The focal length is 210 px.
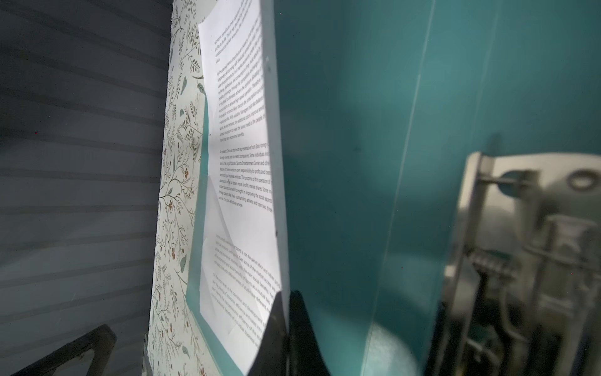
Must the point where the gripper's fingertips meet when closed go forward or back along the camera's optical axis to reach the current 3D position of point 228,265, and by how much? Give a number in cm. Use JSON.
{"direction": "forward", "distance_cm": 9.6}

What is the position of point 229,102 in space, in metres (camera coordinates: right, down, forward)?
(-0.051, -0.064, 0.179)

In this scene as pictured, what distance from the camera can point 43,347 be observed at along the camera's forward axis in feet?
1.224

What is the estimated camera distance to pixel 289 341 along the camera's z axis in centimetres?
6.8

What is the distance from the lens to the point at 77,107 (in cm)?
36.7

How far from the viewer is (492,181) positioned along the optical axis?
0.222 feet

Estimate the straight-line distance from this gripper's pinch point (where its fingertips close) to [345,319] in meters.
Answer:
0.034

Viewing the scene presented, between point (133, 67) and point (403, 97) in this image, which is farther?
point (133, 67)

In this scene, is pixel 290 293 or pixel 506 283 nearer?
pixel 506 283

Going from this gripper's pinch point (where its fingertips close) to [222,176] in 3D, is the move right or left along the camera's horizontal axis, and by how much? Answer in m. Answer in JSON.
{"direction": "left", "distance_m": 0.064}

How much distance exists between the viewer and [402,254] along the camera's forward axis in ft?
0.286

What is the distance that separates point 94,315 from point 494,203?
0.616 meters

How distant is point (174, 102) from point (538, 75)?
42.4cm

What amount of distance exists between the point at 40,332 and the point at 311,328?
57.2 centimetres

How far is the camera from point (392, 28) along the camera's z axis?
0.093 metres

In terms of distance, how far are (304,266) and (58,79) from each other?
0.497 meters

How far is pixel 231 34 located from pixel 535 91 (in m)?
0.181

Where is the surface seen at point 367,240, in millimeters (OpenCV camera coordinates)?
(37, 25, 99)

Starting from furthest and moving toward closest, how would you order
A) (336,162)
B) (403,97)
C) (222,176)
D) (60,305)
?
(60,305), (222,176), (336,162), (403,97)

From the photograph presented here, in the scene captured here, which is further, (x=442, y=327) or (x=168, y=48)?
(x=168, y=48)

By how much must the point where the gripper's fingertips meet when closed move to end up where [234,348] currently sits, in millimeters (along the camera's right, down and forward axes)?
(-46, 82, 86)

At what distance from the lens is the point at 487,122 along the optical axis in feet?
0.228

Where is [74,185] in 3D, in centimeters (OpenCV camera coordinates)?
(-38.3, 0.4, 37.5)

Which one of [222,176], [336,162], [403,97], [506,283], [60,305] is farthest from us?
[60,305]

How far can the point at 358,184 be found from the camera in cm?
10.3

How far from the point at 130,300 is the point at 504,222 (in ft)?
1.985

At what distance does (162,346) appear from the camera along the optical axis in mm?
355
